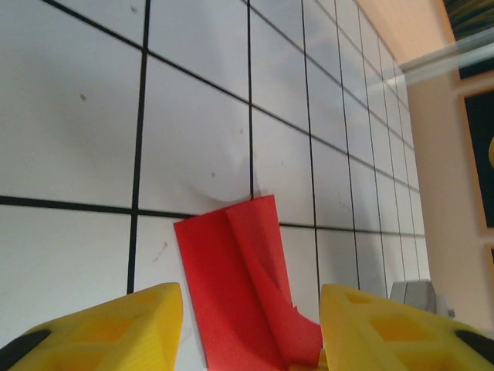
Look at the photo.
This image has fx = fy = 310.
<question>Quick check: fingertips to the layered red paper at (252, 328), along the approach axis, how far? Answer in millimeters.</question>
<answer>84 mm.</answer>
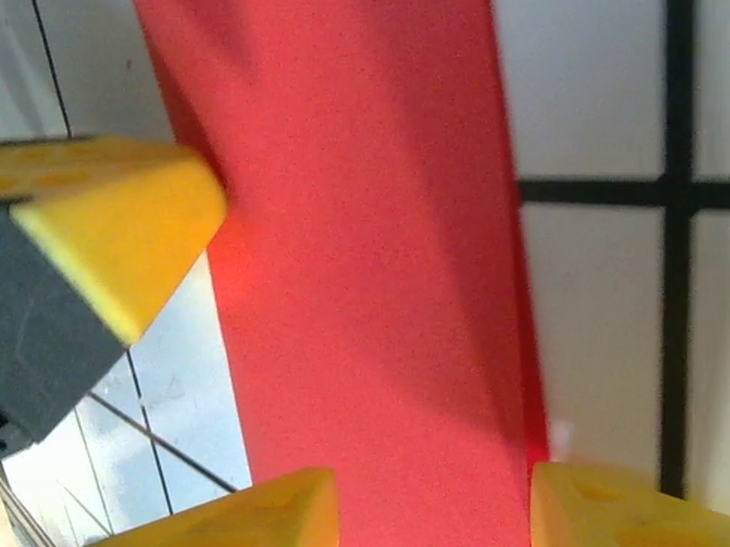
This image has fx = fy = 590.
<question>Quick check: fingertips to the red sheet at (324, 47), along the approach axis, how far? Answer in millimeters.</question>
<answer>43 mm.</answer>
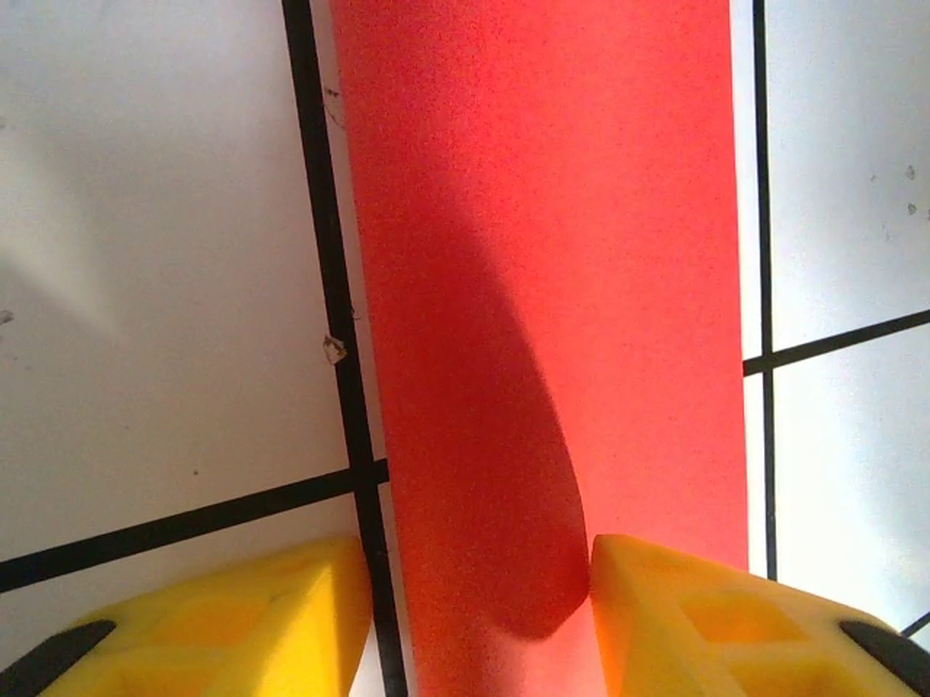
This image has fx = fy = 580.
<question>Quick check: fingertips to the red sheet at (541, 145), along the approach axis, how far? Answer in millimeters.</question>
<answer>28 mm.</answer>
